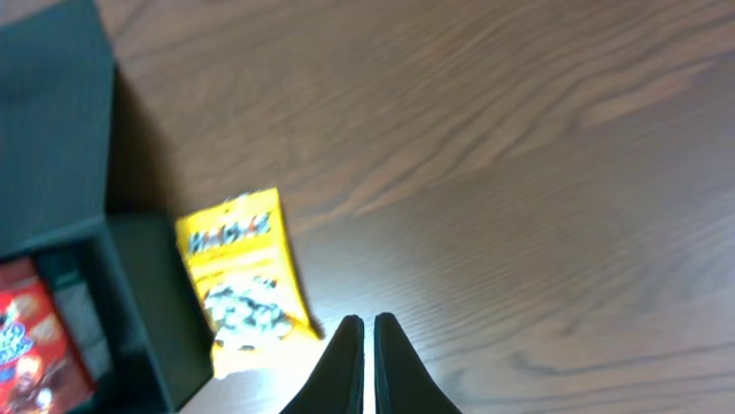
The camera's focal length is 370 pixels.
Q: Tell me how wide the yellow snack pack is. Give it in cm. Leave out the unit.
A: 9.6
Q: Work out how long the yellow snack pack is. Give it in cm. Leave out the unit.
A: 17.0
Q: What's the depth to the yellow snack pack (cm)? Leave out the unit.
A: 36.9
